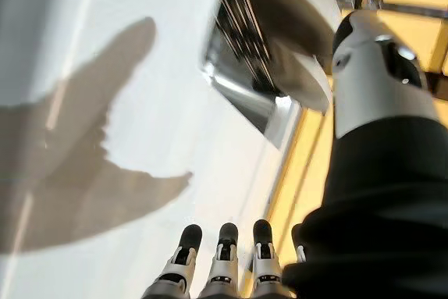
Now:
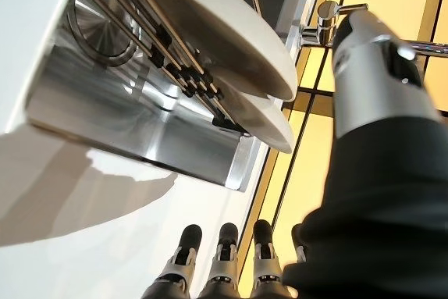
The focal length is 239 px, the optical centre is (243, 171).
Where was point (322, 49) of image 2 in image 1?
hidden
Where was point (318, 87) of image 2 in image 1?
hidden
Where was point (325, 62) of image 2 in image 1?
hidden
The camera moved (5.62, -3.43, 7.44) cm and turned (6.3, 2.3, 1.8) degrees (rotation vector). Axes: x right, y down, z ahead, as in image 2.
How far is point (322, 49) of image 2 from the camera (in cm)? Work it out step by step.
Match in image 1: hidden, so can't triangulate
Depth by eye ≈ 61.1 cm
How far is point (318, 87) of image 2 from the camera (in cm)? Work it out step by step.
Match in image 1: hidden, so can't triangulate
Depth by eye ≈ 60.6 cm
